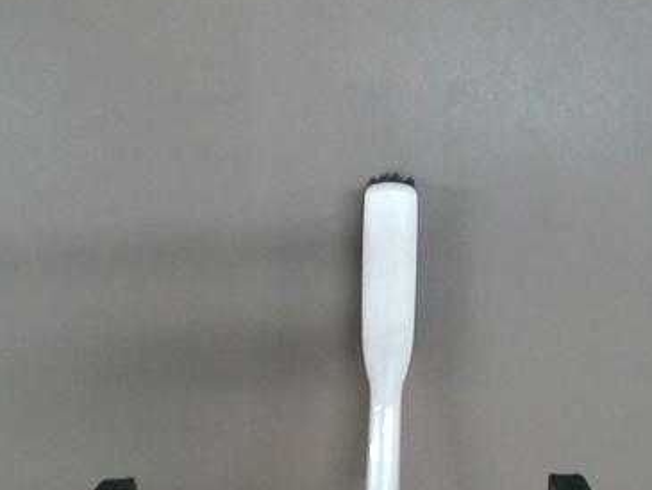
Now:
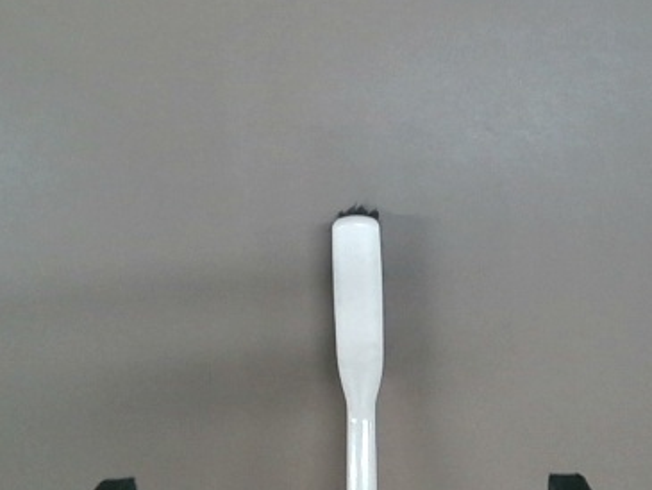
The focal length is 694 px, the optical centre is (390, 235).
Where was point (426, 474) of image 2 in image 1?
[451, 468]
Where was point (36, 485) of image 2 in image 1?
[29, 459]
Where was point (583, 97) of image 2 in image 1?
[647, 64]
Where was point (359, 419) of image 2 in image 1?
[384, 407]
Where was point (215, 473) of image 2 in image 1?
[223, 455]
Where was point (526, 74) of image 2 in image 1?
[586, 35]
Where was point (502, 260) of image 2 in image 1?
[548, 240]
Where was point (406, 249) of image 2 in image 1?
[443, 223]
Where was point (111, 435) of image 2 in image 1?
[112, 410]
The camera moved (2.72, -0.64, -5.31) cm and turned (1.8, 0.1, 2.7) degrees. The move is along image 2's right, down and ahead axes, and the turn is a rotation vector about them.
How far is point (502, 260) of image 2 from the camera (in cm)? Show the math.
Match in image 1: (548, 240)
Lens distortion: small
Corrected for the turn = (548, 240) rotated by (-1.8, -0.1, -2.7) degrees = (547, 254)
Shift in x = 547 − 502 = 45 px
Pixels from centre = 547 − 390 = 157 px
Depth = (focal length × move right − pixels from centre × move ahead) ÷ shift = (694 × 2.72 − 157 × (-5.31)) ÷ 45 = (1887.68 − (-833.67)) ÷ 45 = 2721.35 ÷ 45 = 60.5 cm
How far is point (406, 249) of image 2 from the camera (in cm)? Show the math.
Match in image 1: (443, 223)
Lens distortion: small
Corrected for the turn = (443, 223) rotated by (-1.8, -0.1, -2.7) degrees = (442, 242)
Shift in x = 442 − 406 = 36 px
Pixels from centre = 442 − 390 = 52 px
Depth = (focal length × move right − pixels from centre × move ahead) ÷ shift = (694 × 2.72 − 52 × (-5.31)) ÷ 36 = (1887.68 − (-276.12)) ÷ 36 = 2163.8 ÷ 36 = 60.1 cm
